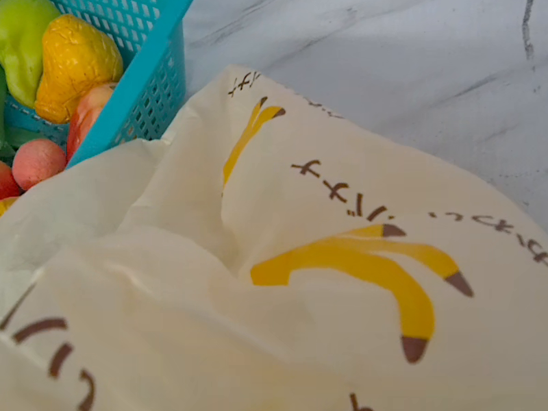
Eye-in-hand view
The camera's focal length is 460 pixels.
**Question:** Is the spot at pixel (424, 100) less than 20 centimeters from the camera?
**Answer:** Nope.

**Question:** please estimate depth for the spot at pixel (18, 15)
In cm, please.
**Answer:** 34.0

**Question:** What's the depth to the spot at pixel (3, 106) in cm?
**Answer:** 35.4

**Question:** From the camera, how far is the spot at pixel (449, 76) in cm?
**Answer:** 34.2

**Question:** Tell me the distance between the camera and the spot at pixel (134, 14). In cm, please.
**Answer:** 33.4

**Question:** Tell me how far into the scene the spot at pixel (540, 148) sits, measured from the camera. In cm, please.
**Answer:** 31.7

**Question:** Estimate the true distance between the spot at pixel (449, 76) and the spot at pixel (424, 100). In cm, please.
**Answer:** 2.3

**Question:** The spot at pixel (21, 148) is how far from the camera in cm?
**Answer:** 32.9

